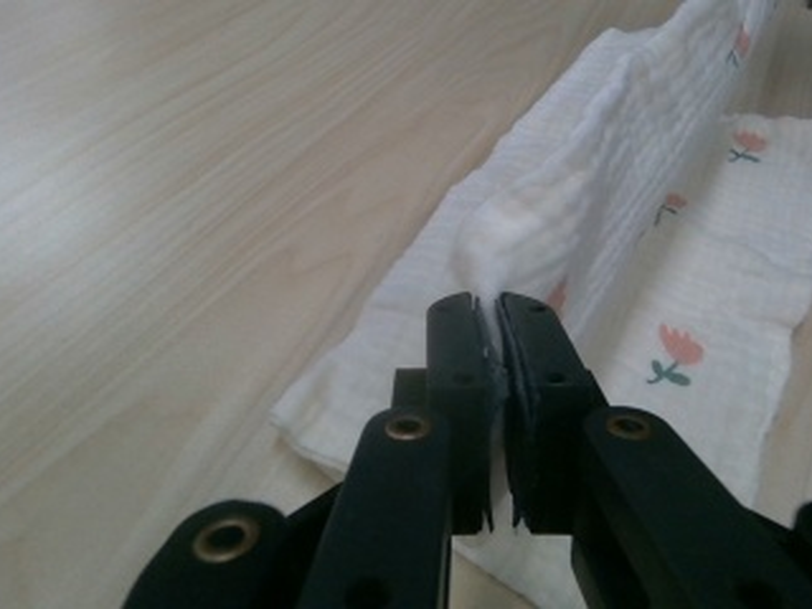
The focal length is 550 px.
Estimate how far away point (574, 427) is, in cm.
7.6
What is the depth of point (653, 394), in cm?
18.8
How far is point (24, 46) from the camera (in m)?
0.287
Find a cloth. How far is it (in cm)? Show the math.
Pixel: (688, 272)
Opposite edges: (473, 174), (770, 416)
Size in the image = √((770 − 473)² + (416 − 174)²) = 383 px
Physical size ≈ 15.1 cm
Depth = focal length × physical size ÷ size in the image = 550 × 15.1 ÷ 383 = 21.7 cm
